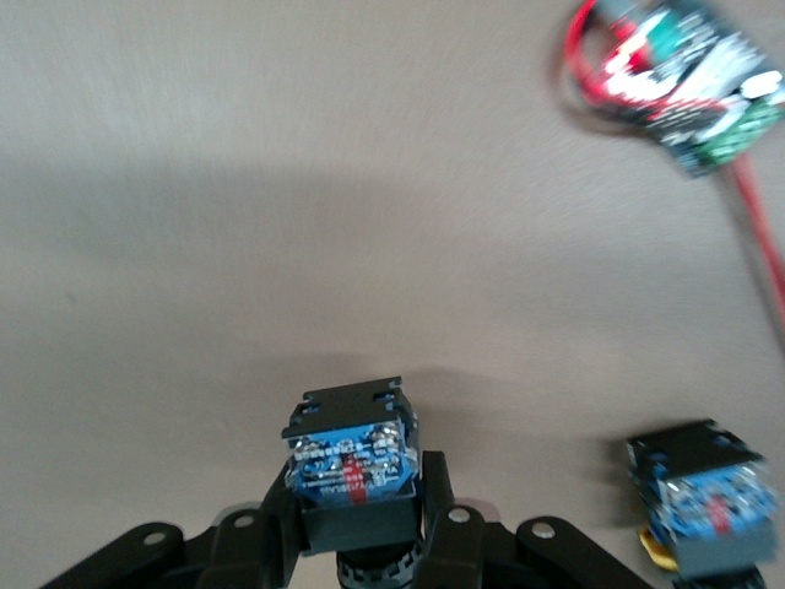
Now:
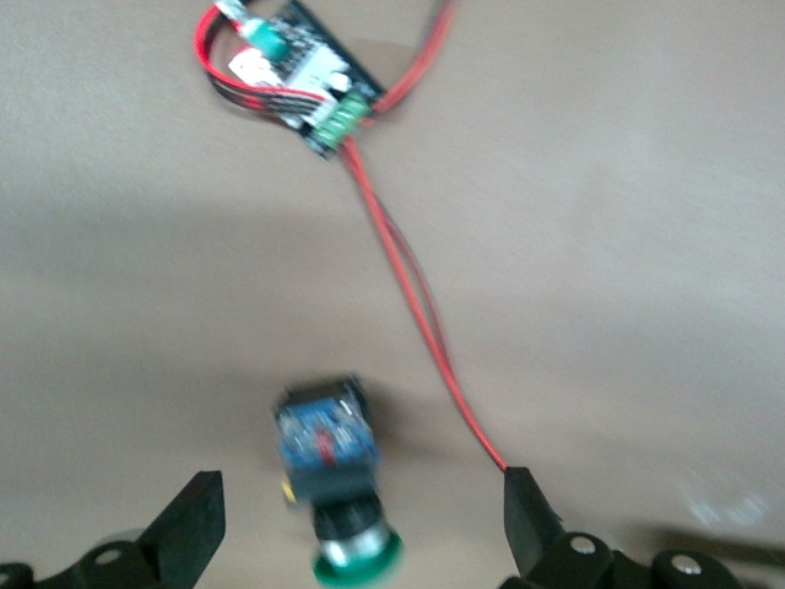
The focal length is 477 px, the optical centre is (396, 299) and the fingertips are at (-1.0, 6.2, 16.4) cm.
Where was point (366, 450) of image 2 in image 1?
[767, 518]
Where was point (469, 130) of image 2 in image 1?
out of view
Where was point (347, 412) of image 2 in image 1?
[753, 479]
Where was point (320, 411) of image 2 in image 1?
[720, 477]
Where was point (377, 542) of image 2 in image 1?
out of view
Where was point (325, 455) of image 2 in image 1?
[719, 523]
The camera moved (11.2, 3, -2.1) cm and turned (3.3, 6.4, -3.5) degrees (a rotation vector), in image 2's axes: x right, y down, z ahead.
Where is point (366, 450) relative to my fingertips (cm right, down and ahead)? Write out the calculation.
Match in image 1: (767, 518)
Lens distortion: small
With the camera's turn undone = (767, 518) rotated by (-3.3, -6.4, 3.5) degrees = (683, 554)
Disparity in x = 683 - 366 = 317 px
Pixels from centre = 683 - 396 = 287 px
Depth = (focal length * move right - pixels from centre * move ahead) / disparity = (477 * 11.2 - 287 * (-2.1)) / 317 = (5342.4 - (-602.7)) / 317 = 5945.1 / 317 = 18.8 cm
Right of the camera = (x - centre x) * depth / focal length = (366 - 396) * 18.8 / 477 = -1.2 cm
Down from the camera = (y - centre y) * depth / focal length = (450 - 299) * 18.8 / 477 = 6.0 cm
From the fingertips = (right, down, depth) - fingertips = (-1.2, 6.0, 18.8) - (-1.0, 6.2, 16.4) = (-0.2, -0.2, 2.4) cm
If I closed now, would that point be between the fingertips? no
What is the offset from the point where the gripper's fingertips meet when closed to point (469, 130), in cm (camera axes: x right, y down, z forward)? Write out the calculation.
Match in image 1: out of view, so can't triangulate
Depth ~ 19.1 cm
Right of the camera = (x - centre x) * depth / focal length = (469 - 396) * 19.1 / 477 = 2.9 cm
Down from the camera = (y - centre y) * depth / focal length = (130 - 299) * 19.1 / 477 = -6.8 cm
From the fingertips = (right, down, depth) - fingertips = (2.9, -6.8, 19.1) - (-1.0, 6.2, 16.4) = (3.9, -13.0, 2.7) cm
If I closed now, would that point be between the fingertips? no
